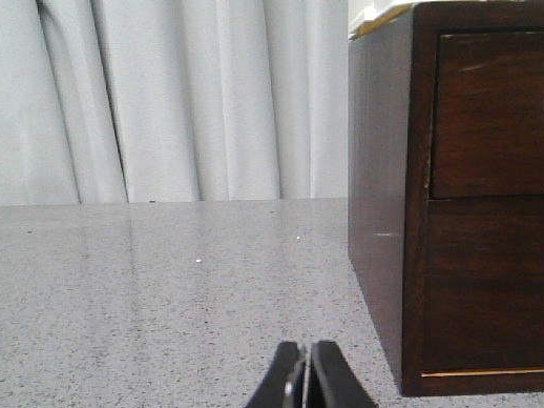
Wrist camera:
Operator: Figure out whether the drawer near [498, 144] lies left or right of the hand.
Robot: Right.
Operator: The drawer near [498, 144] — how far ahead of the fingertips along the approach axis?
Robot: 162 millimetres.
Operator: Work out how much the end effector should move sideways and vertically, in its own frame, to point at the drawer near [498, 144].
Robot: Right 99 millimetres / up 21 millimetres.
